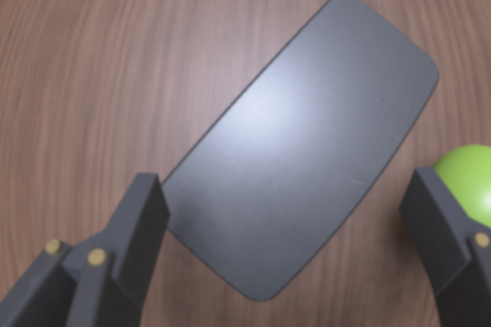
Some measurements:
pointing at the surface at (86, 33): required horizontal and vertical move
left: 122 mm and up: 42 mm

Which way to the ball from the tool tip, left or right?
right

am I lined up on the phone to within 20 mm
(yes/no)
yes

